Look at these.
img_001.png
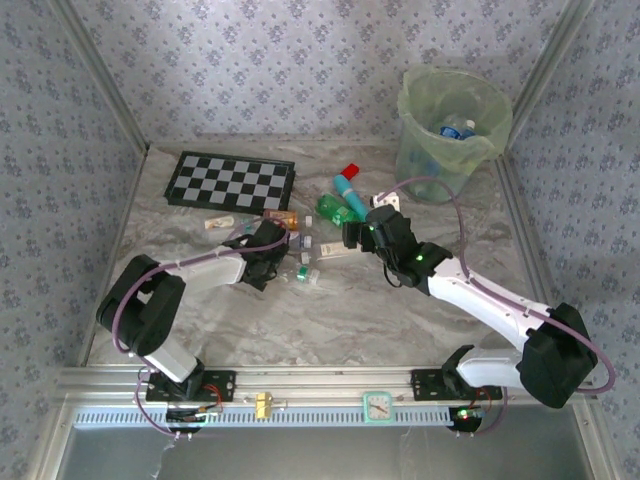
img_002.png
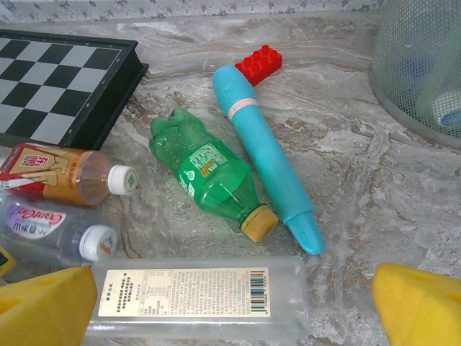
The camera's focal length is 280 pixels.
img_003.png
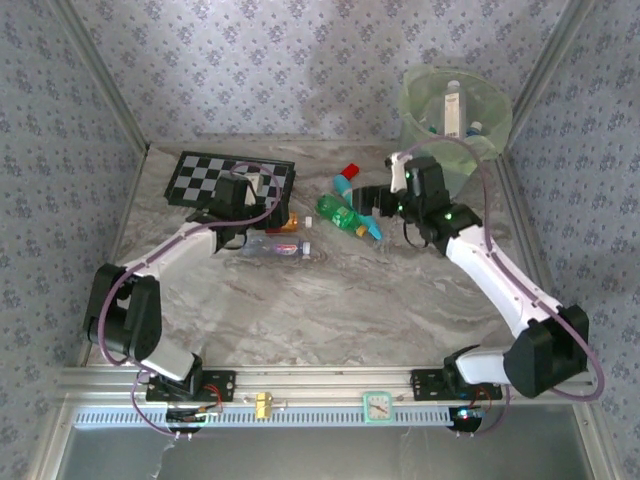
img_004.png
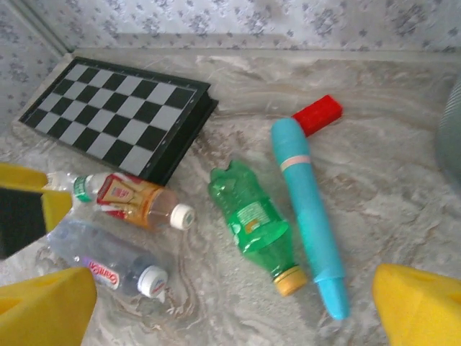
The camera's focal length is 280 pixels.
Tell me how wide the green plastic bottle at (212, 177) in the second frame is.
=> ~5.7 cm
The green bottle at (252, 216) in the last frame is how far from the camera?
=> ~29.1 cm
